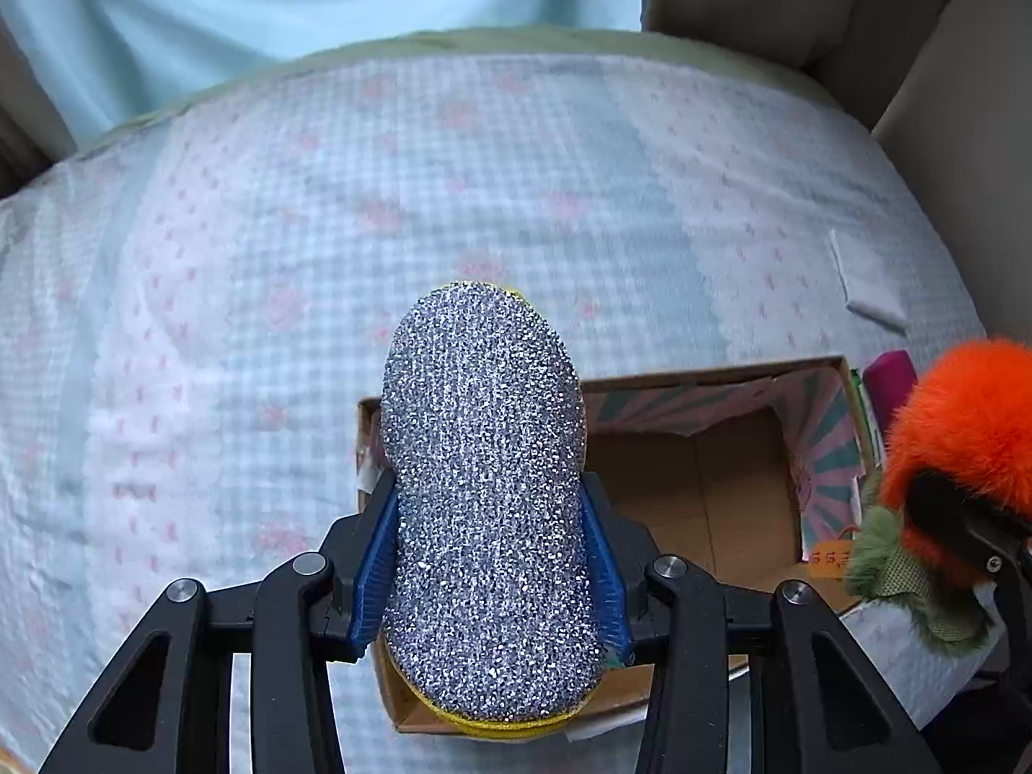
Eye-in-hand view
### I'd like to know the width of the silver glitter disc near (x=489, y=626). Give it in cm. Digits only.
3.9

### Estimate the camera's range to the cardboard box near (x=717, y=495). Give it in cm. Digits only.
29.5

